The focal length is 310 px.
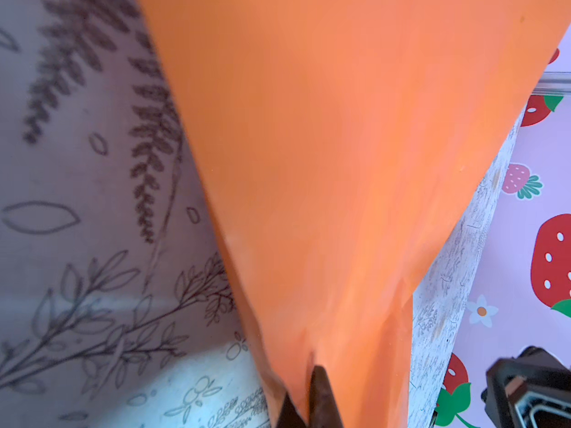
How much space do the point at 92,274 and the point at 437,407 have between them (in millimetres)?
820

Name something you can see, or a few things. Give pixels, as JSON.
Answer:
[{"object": "orange paper", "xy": [335, 156]}]

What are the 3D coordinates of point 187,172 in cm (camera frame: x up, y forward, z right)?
(0.9, 7.6, -2.3)

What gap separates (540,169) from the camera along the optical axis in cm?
61.3

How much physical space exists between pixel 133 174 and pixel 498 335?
0.776 meters

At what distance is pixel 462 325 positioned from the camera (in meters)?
0.667

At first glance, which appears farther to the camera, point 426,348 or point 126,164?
point 426,348

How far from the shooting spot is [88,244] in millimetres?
65

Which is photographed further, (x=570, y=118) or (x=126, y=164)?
(x=570, y=118)

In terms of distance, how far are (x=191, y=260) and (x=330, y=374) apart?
3.35 inches

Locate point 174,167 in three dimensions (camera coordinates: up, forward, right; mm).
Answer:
(10, 73, -25)

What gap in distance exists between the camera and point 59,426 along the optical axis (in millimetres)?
70

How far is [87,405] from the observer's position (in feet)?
0.241

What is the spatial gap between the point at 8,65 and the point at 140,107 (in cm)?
1.9

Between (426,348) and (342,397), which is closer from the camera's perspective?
(342,397)

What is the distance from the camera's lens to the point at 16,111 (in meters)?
0.052

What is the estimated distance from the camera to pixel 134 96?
63 millimetres

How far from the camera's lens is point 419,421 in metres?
0.496
